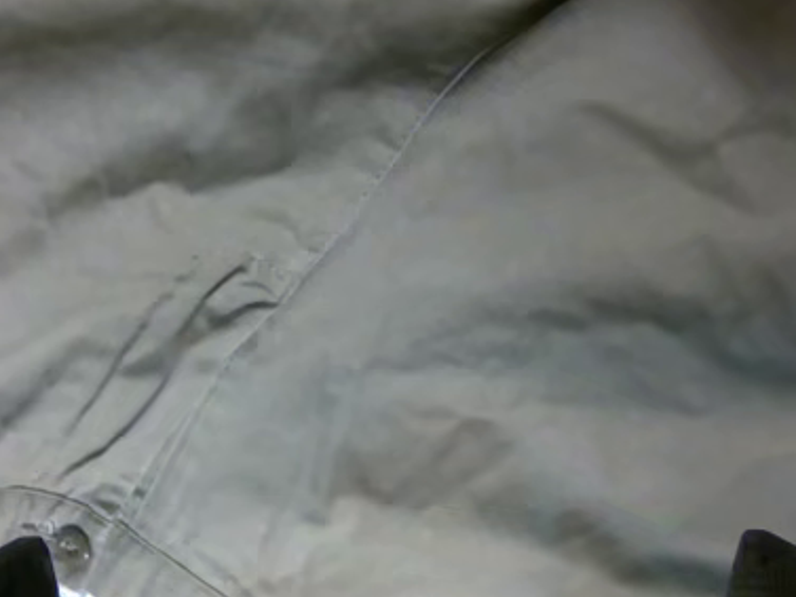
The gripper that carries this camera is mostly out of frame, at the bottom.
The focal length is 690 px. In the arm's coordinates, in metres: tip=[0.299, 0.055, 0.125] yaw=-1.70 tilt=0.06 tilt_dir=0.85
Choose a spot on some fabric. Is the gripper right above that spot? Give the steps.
Fabric: pixel (419, 287)
Where the gripper would land: (410, 286)
Error right in the picture: about 0.003 m
Error up in the picture: about -0.001 m
Picture right, in the arm's axes = (cos(yaw), sin(yaw)) = (cos(-1.70), sin(-1.70)) = (-0.129, -0.992)
Picture up, in the arm's axes = (-sin(yaw), cos(yaw)) = (0.992, -0.129)
Move = error right * picture right + error up * picture up = 0.003 * (-0.129, -0.992) + (-0.001) * (0.992, -0.129) = (-0.001, -0.003) m
New position = tip + move = (0.299, 0.055) + (-0.001, -0.003) = (0.298, 0.052) m
Distance to move = sqrt((-0.001)^2 + (-0.003)^2) = 0.003 m
Lined up (within 0.02 m)? 0.003 < 0.02, so yes
